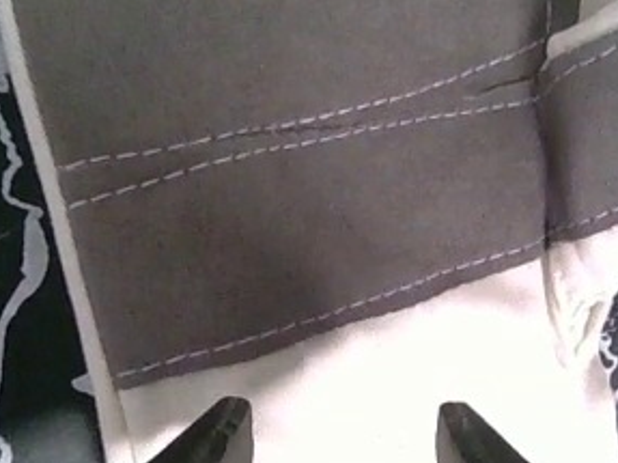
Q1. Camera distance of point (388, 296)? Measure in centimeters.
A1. approx. 17.0 cm

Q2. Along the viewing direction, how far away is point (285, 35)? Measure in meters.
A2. approx. 0.154 m

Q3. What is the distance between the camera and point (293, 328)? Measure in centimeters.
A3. approx. 16.3 cm

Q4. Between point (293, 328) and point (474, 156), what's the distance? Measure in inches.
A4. approx. 2.1 in

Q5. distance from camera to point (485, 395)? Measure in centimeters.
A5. approx. 18.2 cm

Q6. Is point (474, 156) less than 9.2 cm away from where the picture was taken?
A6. no

